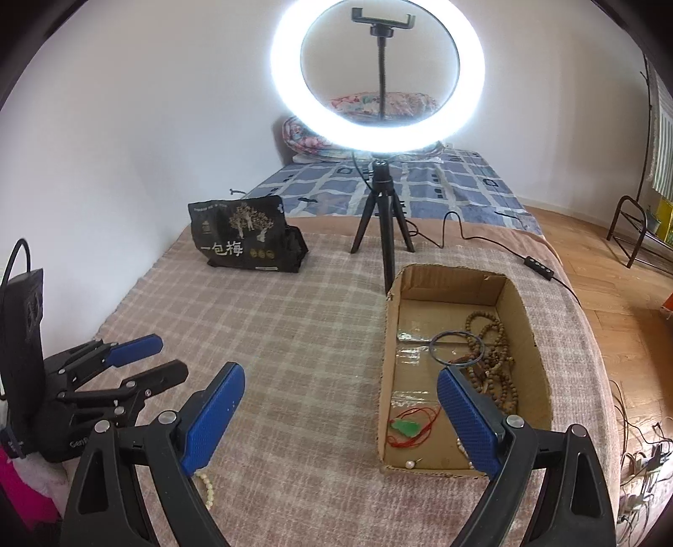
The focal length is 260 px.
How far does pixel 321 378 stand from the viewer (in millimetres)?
306

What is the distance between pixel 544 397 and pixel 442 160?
1166mm

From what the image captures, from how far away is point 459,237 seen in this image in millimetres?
504

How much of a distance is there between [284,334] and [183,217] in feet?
1.83

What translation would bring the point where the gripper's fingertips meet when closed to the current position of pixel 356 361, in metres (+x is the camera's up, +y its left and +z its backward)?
(-0.051, -0.021, -0.190)

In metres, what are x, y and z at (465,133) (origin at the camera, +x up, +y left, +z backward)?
(0.958, -0.763, -1.214)

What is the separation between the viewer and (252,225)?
432mm

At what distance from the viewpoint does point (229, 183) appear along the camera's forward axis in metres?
0.82

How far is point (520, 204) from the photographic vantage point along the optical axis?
26.22 inches

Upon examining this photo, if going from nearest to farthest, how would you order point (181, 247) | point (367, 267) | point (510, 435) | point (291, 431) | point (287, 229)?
1. point (510, 435)
2. point (291, 431)
3. point (287, 229)
4. point (367, 267)
5. point (181, 247)

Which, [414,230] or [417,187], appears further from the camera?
[417,187]

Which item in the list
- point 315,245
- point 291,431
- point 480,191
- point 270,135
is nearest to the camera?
point 291,431

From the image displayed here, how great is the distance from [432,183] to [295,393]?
2.658ft

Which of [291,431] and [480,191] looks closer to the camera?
[291,431]

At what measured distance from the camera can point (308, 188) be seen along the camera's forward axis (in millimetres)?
844

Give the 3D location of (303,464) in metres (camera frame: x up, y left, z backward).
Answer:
(-0.181, 0.037, -0.228)

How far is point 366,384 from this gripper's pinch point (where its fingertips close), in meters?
0.18

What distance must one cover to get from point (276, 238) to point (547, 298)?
0.49m

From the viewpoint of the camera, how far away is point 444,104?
0.801 ft

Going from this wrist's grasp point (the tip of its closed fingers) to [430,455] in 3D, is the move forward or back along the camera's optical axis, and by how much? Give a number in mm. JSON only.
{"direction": "forward", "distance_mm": 83}

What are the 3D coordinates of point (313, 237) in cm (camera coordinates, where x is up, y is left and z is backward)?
(11.9, 5.3, -55.1)

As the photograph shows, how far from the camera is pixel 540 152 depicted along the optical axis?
108.5 centimetres

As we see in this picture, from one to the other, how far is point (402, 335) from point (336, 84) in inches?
60.89

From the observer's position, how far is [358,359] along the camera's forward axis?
321 millimetres

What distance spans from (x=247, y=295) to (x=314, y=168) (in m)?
0.81

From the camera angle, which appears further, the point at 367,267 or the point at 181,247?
the point at 181,247

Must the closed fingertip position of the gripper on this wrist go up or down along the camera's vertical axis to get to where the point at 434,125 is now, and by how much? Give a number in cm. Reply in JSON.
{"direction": "up", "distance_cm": 24.8}
